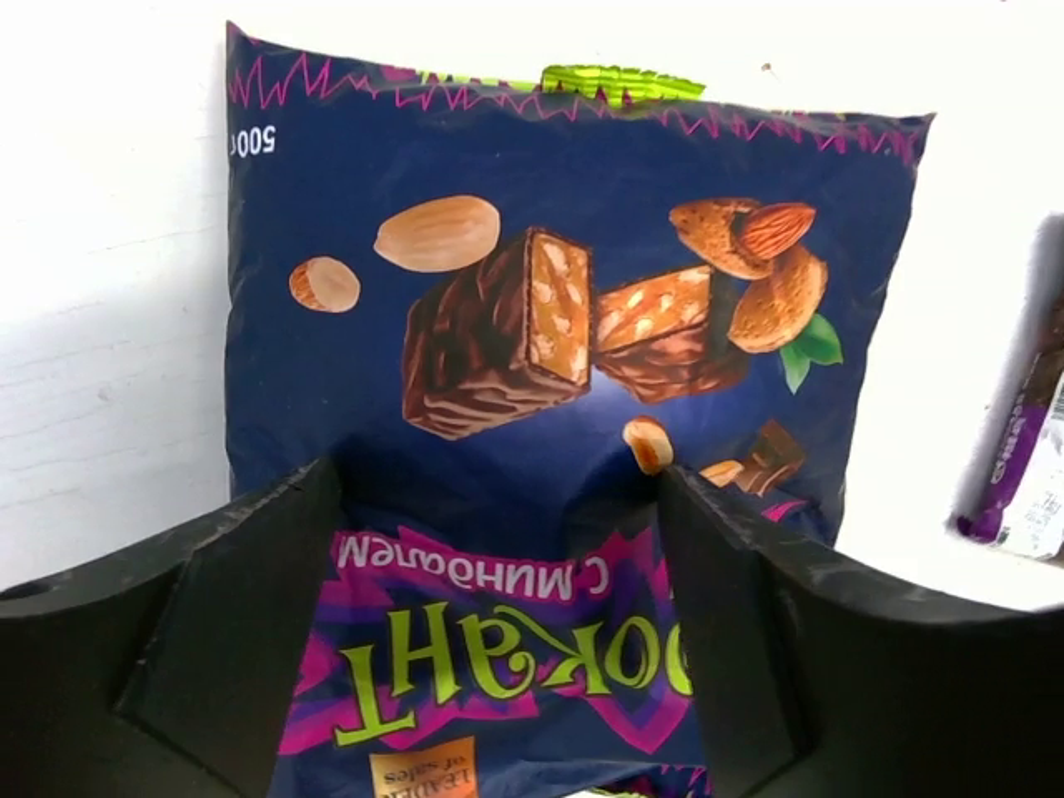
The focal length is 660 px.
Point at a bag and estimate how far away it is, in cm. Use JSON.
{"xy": [519, 298], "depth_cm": 13.1}
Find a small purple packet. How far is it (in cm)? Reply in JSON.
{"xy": [1018, 519], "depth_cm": 22.6}
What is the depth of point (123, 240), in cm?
17.4
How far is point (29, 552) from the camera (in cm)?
18.0
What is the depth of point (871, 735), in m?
0.06
